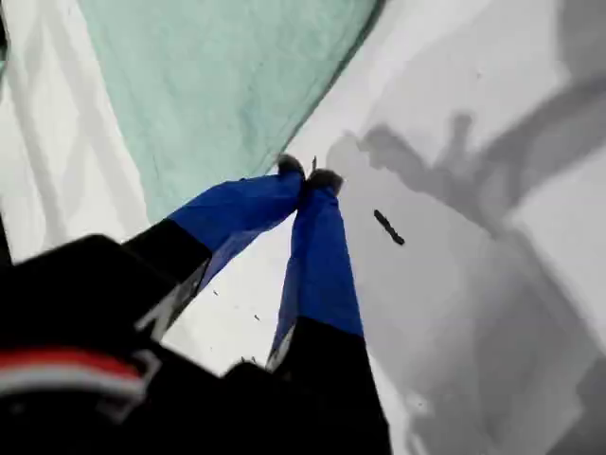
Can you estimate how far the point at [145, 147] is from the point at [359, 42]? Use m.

0.20 metres

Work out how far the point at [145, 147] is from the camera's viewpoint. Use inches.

13 inches

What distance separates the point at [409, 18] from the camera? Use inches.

7 inches

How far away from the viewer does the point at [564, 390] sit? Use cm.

16 centimetres

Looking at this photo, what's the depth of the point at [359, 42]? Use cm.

21 centimetres

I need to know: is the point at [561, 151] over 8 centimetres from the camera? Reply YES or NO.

YES

